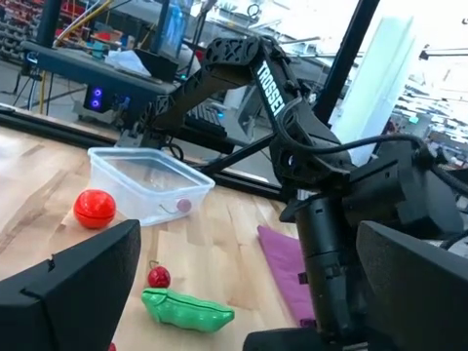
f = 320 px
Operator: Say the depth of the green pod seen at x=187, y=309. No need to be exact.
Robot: Approx. 316 mm
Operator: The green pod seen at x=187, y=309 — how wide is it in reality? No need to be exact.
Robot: Approx. 33 mm
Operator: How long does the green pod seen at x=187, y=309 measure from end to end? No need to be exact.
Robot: Approx. 91 mm
